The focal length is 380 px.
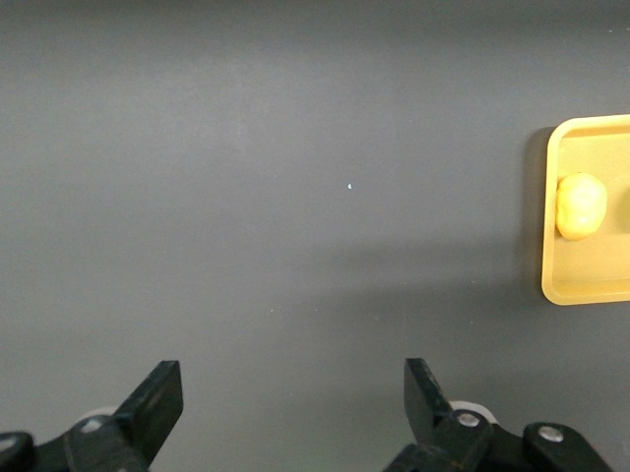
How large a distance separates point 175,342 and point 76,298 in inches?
6.44

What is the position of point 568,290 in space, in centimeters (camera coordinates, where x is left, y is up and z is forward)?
(-37.8, -7.6, 57.1)

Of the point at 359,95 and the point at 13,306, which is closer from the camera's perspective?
the point at 359,95

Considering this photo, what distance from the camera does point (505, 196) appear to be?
55.1 cm

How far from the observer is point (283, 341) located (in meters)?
0.592

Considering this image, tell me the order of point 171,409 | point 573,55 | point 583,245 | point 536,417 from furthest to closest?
point 536,417
point 583,245
point 573,55
point 171,409

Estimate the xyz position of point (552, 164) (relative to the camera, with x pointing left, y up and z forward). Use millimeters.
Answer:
(-321, 104, 518)

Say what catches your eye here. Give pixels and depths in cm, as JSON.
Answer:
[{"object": "tray", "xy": [581, 291], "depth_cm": 56.9}, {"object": "potato", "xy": [580, 205], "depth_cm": 50.5}]

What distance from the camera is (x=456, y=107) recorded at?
0.526 metres

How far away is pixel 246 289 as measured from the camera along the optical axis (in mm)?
575

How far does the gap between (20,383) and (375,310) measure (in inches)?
22.65

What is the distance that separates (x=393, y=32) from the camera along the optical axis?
0.507 meters

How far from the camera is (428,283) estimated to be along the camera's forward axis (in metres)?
0.576

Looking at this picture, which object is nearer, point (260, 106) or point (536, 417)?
point (260, 106)

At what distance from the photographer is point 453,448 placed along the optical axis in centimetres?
9.3

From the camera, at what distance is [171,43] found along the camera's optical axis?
1.664ft

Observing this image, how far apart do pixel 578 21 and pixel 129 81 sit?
0.609 metres

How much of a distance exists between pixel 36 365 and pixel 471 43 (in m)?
0.803
